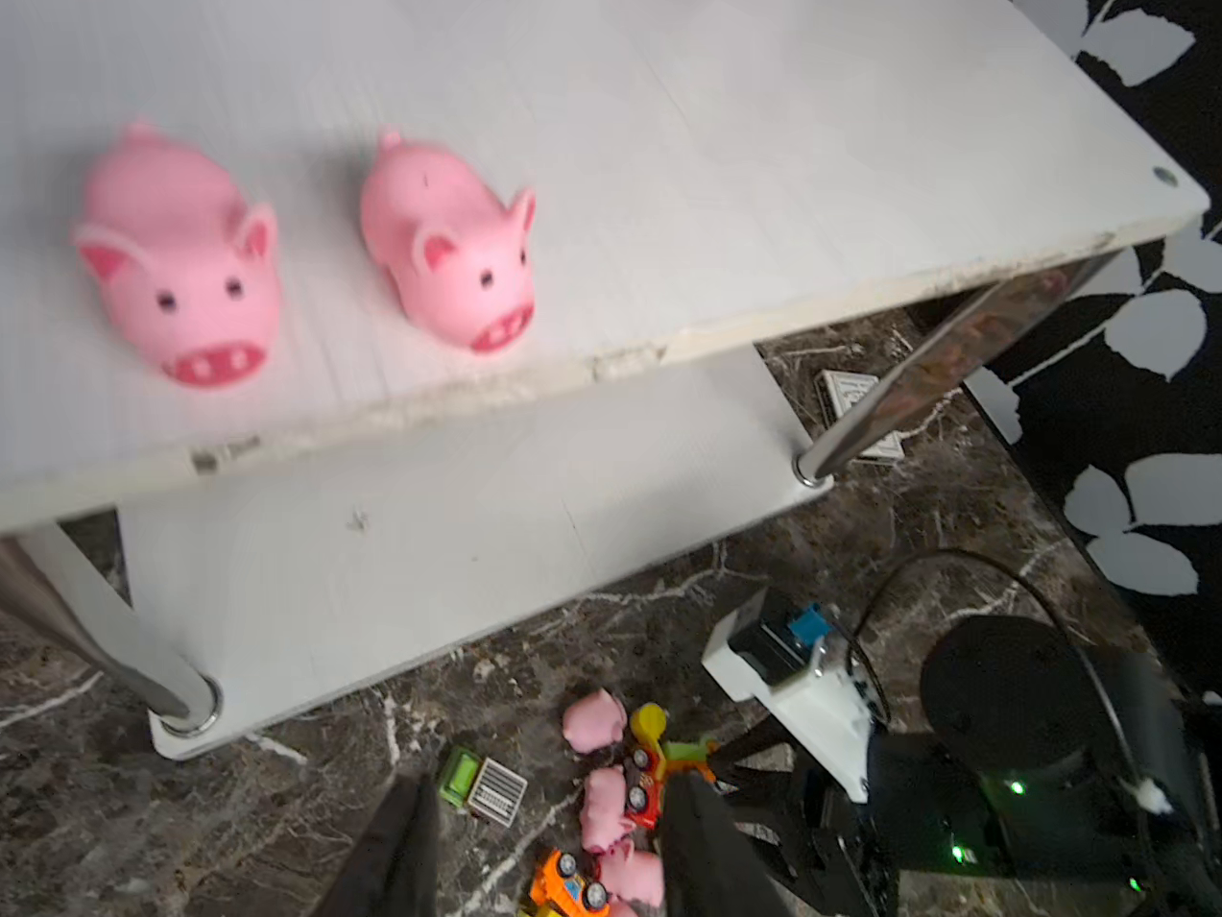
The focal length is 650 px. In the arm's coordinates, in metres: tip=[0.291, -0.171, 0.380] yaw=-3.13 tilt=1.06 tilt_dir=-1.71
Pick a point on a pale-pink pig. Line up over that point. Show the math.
Pale-pink pig: at (602, 810)
Spot straight below the gripper: (528, 812)
Gap right in the image: about 0.117 m
Gap up in the image: about 0.026 m
Image right, in the arm's axes = (cos(yaw), sin(yaw)) = (cos(-3.13), sin(-3.13)) = (-1.000, -0.012)
Image up, in the arm's axes = (-sin(yaw), cos(yaw)) = (0.012, -1.000)
Move = gap right * image right + gap up * image up = 0.117 * (-1.000, -0.012) + 0.026 * (0.012, -1.000) = (-0.117, -0.027) m
New position = tip + move = (0.291, -0.171) + (-0.117, -0.027) = (0.174, -0.198) m
Length of the move = sqrt((-0.117)^2 + (-0.027)^2) = 0.120 m
Already lined up (within 0.02 m)? 0.120 >= 0.02, so no
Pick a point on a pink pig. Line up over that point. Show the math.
Pink pig: at (174, 243)
Spot straight below the gripper: (528, 812)
Gap right in the image: about -0.070 m
Gap up in the image: about 0.079 m
Image right, in the arm's axes = (cos(yaw), sin(yaw)) = (cos(-3.13), sin(-3.13)) = (-1.000, -0.012)
Image up, in the arm's axes = (-sin(yaw), cos(yaw)) = (0.012, -1.000)
Move = gap right * image right + gap up * image up = -0.070 * (-1.000, -0.012) + 0.079 * (0.012, -1.000) = (0.071, -0.078) m
New position = tip + move = (0.291, -0.171) + (0.071, -0.078) = (0.362, -0.249) m
Length of the move = sqrt(0.071^2 + (-0.078)^2) = 0.105 m
Already lined up (within 0.02 m)? 0.105 >= 0.02, so no
